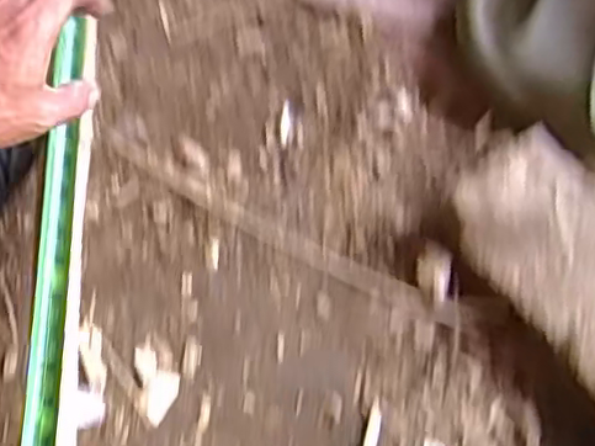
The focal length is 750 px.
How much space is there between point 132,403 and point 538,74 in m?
0.408

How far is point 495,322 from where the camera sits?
62.1cm

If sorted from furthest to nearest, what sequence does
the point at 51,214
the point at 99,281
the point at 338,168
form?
the point at 338,168
the point at 99,281
the point at 51,214

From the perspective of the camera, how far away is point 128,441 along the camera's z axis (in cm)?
53.9

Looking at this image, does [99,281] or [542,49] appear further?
[542,49]

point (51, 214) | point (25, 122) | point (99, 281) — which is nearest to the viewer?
point (25, 122)

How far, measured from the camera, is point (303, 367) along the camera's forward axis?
58.4cm

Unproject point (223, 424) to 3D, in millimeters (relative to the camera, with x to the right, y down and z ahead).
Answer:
(-54, 152, 557)

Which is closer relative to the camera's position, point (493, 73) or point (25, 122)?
point (25, 122)

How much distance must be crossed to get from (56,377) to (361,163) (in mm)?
309

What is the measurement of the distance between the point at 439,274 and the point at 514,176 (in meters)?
0.087

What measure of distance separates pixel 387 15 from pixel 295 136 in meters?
0.126

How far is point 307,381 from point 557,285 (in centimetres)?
19.2

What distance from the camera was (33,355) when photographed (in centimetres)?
48.3

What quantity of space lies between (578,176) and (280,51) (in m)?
0.252

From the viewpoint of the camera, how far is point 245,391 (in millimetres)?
568

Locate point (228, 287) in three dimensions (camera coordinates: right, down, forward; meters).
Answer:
(-0.055, 0.051, 0.597)

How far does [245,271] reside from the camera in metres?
0.605

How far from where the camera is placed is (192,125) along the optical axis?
638 mm

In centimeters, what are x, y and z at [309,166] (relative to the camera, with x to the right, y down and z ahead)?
(0.7, -4.4, 64.4)

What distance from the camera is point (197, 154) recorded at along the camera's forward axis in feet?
2.060

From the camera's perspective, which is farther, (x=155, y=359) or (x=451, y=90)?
(x=451, y=90)

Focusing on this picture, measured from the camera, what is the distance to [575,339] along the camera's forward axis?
1.920ft
